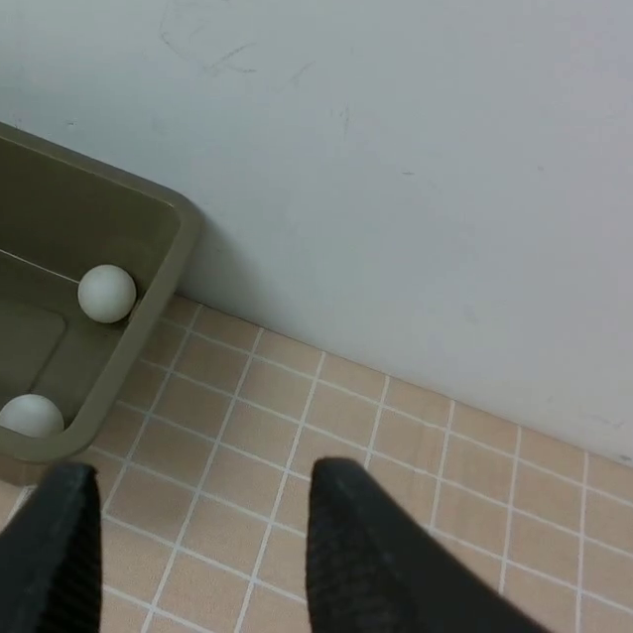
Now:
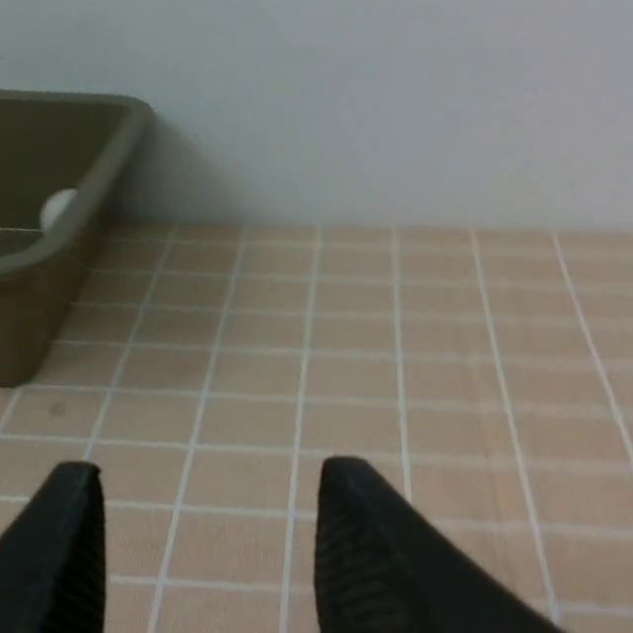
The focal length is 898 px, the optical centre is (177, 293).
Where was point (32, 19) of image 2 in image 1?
[124, 110]
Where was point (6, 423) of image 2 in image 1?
hidden
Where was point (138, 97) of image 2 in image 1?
[194, 200]
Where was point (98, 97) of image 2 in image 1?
[164, 196]
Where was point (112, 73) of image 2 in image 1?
[183, 178]
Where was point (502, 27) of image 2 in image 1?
[541, 277]
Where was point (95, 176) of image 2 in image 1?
[138, 324]
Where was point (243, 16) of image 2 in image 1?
[317, 183]
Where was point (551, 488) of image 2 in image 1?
out of view
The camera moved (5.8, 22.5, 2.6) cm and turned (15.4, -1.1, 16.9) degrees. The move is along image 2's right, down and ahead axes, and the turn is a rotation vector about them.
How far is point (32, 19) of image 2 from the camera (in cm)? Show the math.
In image 1: (124, 110)
Lens distortion: small
With the camera's turn undone = (124, 110) rotated by (-15.4, 1.1, -16.9) degrees = (127, 371)
Disparity in y = 371 − 19 = 352 px
Pixels from centre = 371 − 293 = 78 px
Depth = (focal length × move down − pixels from centre × move ahead) ÷ disparity = (898 × 22.5 − 78 × 2.6) ÷ 352 = (20205 − 202.8) ÷ 352 = 20002.2 ÷ 352 = 56.8 cm
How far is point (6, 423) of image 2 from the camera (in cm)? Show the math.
In image 1: hidden, so can't triangulate
Depth by eye ≈ 44.6 cm
